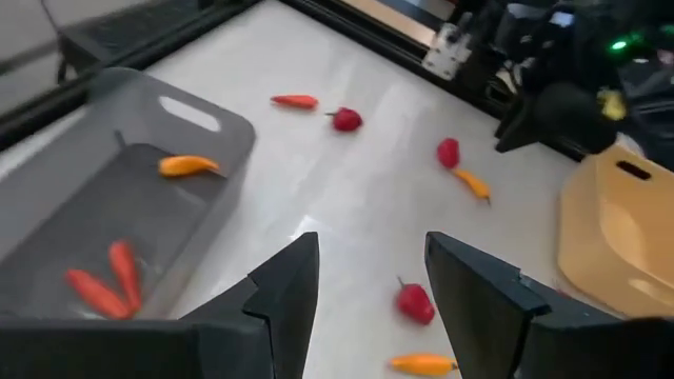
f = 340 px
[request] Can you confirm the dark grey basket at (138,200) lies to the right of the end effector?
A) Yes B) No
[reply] B) No
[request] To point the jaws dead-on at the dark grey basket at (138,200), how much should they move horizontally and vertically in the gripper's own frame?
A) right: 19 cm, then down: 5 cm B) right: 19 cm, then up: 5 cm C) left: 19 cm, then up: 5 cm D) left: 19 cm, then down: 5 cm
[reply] D) left: 19 cm, then down: 5 cm
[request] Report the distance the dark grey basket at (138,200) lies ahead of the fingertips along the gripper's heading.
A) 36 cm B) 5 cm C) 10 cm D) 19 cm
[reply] D) 19 cm
